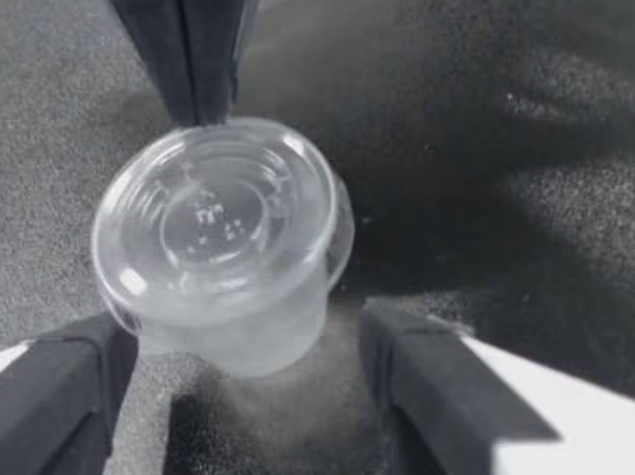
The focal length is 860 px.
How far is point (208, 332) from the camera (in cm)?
13.9
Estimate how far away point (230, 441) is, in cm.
16.3
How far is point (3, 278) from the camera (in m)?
0.196
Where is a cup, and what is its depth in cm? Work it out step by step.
Location: (219, 239)
Edges: (189, 353), (256, 118)
Size in the image = √((256 − 189)² + (353 − 118)²) = 244 px
True size ≈ 4.1 cm
Distance = focal length × true size ÷ size in the image = 860 × 4.1 ÷ 244 = 14.5 cm
